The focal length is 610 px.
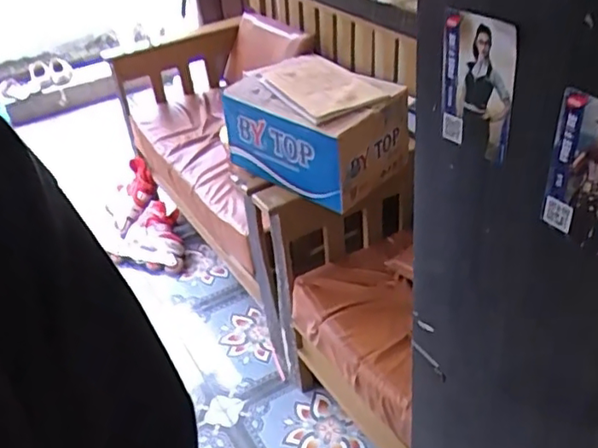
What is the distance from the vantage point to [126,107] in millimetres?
2652

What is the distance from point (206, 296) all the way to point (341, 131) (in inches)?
44.38

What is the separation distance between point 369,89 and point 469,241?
2.801 feet

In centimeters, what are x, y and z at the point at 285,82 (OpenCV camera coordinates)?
(-3.1, -32.0, 137.1)

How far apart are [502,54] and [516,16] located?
2.2cm

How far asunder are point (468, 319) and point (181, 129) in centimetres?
198.9

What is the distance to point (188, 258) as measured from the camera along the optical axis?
2.352 meters

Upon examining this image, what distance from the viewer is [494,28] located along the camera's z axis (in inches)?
13.96

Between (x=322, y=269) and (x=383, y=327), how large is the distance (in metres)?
0.253

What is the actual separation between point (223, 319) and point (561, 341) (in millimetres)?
1714

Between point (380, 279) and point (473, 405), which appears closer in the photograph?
point (473, 405)

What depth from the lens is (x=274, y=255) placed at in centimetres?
149.9

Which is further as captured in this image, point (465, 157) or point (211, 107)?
point (211, 107)

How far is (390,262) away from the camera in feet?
4.769

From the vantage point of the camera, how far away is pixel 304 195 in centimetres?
134.7

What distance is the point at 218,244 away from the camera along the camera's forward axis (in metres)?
1.978

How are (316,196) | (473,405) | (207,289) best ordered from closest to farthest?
(473,405) < (316,196) < (207,289)

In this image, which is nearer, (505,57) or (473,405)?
(505,57)

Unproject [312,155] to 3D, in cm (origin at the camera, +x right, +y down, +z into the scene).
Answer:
(2.8, -13.9, 122.8)

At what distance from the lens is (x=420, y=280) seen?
55.6 centimetres

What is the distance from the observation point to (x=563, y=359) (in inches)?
16.24

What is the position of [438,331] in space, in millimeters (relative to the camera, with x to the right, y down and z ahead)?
(125, 97, 545)

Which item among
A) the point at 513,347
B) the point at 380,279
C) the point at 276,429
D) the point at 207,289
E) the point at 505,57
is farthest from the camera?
the point at 207,289
